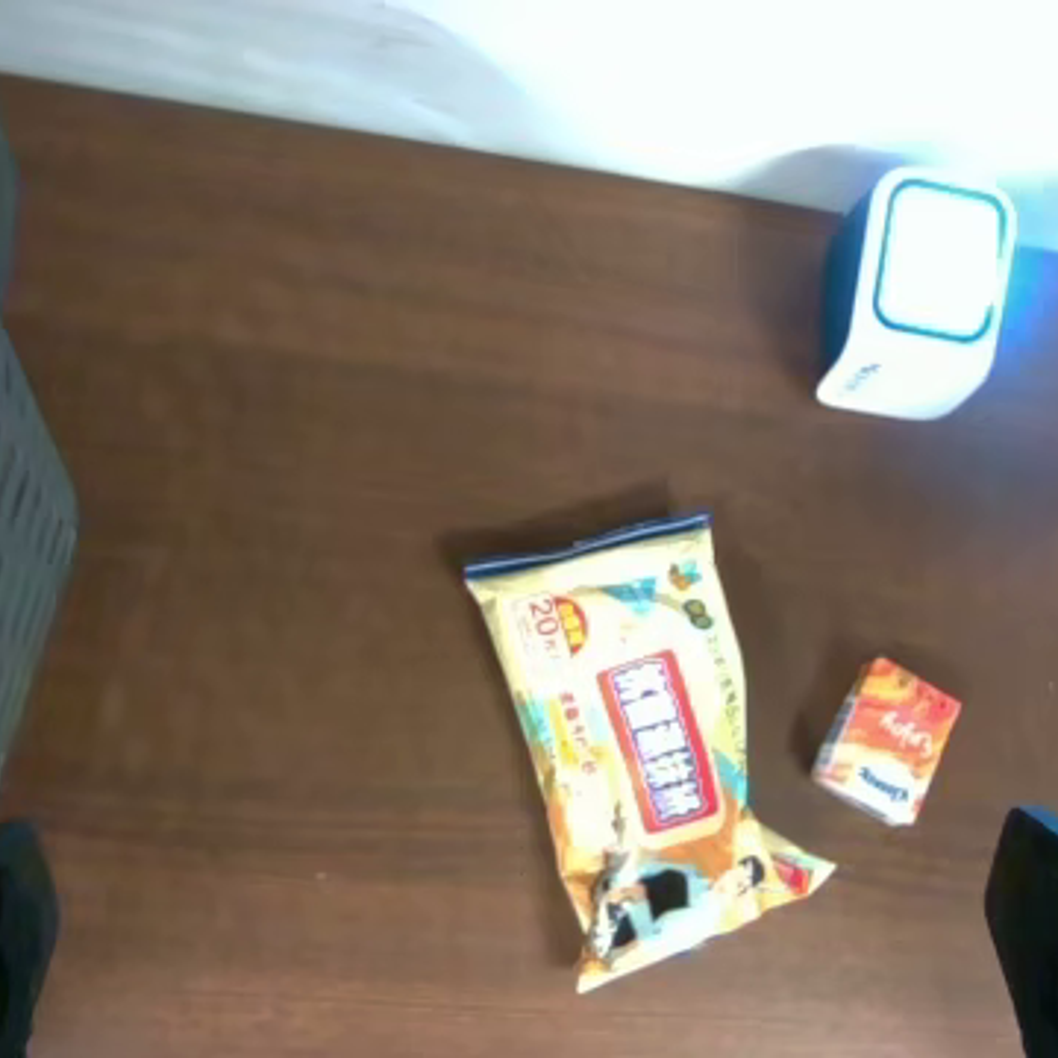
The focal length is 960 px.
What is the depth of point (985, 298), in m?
0.553
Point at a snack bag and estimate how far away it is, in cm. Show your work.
Position in the image: (606, 612)
Edges: (597, 538), (707, 935)
Apparent size = √((707 − 597)² + (935 − 538)²) = 412 px
True size ≈ 20.6 cm
Depth = focal length × true size / apparent size = 960 × 20.6 / 412 = 48.0 cm
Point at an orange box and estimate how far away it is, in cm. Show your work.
Position in the image: (883, 750)
Edges: (858, 805), (921, 679)
Apparent size = √((921 − 858)² + (805 − 679)²) = 141 px
True size ≈ 7.9 cm
Depth = focal length × true size / apparent size = 960 × 7.9 / 141 = 53.8 cm
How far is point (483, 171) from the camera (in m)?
0.593
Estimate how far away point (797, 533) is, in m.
0.566
